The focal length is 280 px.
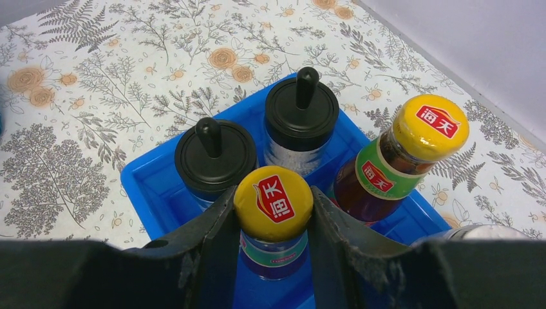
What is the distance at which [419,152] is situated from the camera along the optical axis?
0.134 meters

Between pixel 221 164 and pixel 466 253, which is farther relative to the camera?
pixel 221 164

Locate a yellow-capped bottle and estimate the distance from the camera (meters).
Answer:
(273, 195), 0.114 meters

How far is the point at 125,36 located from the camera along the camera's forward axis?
0.410 m

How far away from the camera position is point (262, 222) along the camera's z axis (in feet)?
0.363

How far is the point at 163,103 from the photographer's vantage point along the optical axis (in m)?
0.363

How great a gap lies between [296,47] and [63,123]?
0.327 metres

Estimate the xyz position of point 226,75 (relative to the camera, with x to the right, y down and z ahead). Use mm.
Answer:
(-67, -114, 385)

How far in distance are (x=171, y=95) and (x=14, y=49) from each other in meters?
0.245

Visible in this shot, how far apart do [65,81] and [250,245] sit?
0.390 metres

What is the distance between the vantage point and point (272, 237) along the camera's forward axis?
0.111 metres

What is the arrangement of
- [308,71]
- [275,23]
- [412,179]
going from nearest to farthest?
[412,179] < [308,71] < [275,23]

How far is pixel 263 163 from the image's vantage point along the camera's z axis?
32.4 centimetres

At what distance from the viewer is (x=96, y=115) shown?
352mm

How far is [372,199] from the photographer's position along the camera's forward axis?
18.5cm

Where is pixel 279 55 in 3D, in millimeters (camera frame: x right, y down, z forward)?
(6, -149, 404)

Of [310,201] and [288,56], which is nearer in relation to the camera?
[310,201]

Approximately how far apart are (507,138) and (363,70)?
0.206 metres
